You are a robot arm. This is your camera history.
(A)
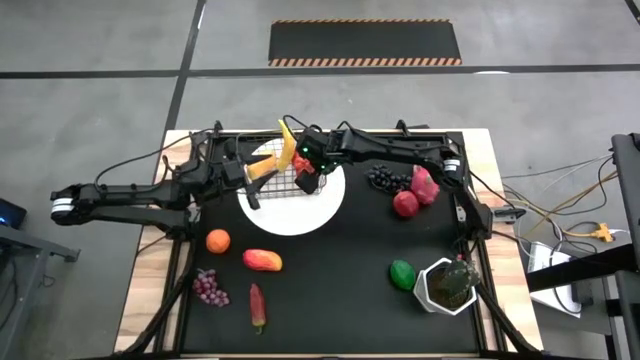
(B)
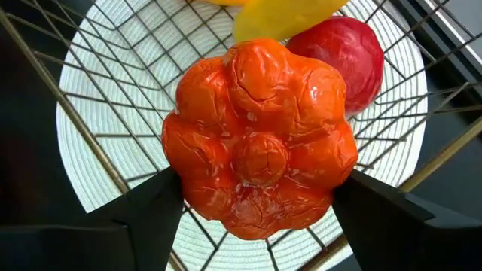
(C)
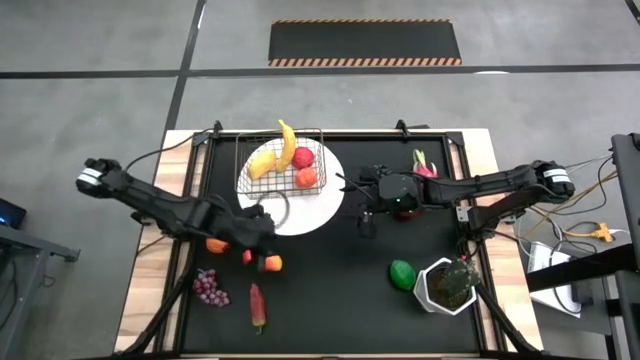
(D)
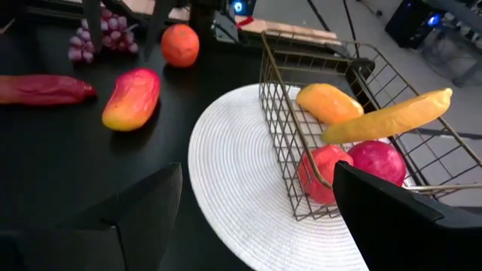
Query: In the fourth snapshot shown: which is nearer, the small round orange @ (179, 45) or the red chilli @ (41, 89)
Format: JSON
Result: {"estimate": "red chilli"}
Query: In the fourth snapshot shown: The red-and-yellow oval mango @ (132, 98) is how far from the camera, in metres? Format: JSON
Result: {"estimate_m": 0.337}
